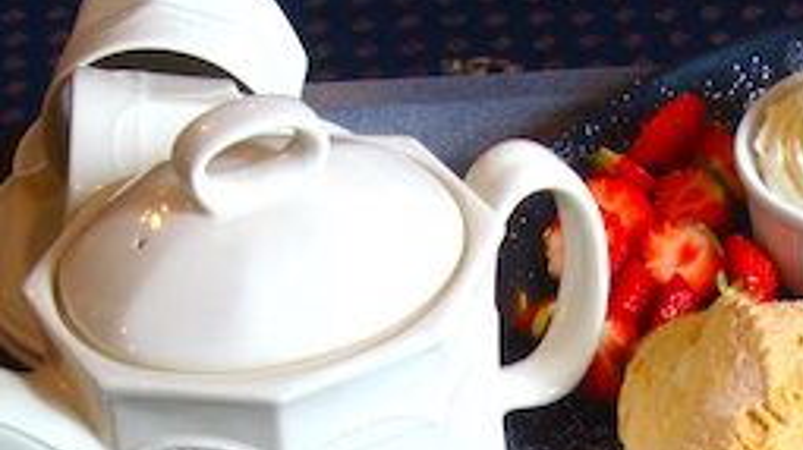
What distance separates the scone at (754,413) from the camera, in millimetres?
771
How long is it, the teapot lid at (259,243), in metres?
0.100
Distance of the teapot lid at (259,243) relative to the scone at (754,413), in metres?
0.136
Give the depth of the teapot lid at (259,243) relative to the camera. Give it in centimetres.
72.6
